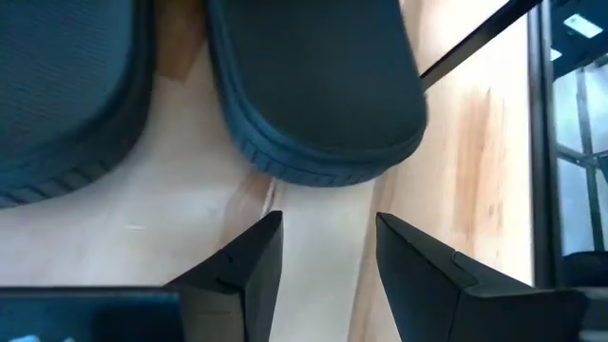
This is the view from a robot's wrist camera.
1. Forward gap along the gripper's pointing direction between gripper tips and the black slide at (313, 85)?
approx. 0.4 inches
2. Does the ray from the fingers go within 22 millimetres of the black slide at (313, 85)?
no
